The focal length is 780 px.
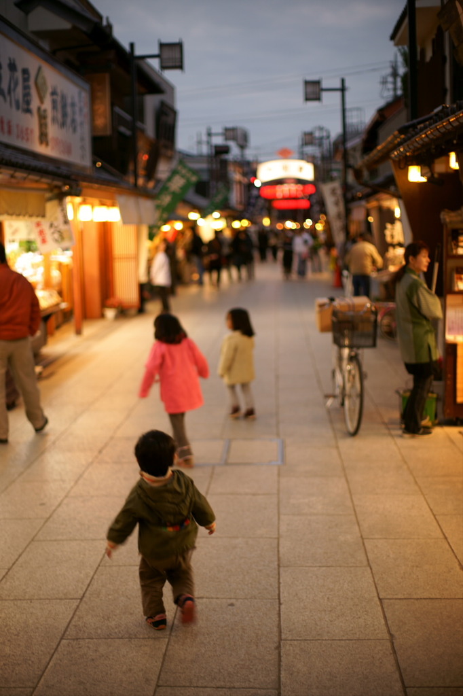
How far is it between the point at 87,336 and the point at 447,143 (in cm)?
1135

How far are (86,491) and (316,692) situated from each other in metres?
3.75

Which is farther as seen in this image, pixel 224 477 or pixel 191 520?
pixel 224 477

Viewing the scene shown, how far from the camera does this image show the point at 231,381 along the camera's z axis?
31.8 ft

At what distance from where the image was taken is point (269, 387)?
11.8 metres

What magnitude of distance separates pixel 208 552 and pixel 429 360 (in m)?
3.78

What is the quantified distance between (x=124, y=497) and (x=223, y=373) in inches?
114

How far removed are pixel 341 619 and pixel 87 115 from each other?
1348 centimetres

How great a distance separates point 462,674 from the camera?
4.08m

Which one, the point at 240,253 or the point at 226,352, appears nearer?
the point at 226,352

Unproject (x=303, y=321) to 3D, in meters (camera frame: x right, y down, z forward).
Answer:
(1.76, -0.65, 19.09)

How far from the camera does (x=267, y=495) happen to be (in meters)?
7.08

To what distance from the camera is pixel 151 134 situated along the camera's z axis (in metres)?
28.9

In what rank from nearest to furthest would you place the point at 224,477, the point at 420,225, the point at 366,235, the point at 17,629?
the point at 17,629 → the point at 224,477 → the point at 420,225 → the point at 366,235

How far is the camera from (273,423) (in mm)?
9766

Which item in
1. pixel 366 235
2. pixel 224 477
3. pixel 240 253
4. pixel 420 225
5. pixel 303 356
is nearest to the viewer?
pixel 224 477

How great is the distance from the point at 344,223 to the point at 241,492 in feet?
61.7

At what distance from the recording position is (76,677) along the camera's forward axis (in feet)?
13.6

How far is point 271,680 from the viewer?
13.4 ft

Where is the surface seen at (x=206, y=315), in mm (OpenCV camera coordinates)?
(-668, -864, 20531)

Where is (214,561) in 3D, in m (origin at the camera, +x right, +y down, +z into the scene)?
(-0.12, 1.53, 5.61)

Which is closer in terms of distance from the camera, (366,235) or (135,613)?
(135,613)

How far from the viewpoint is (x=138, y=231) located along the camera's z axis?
20109mm
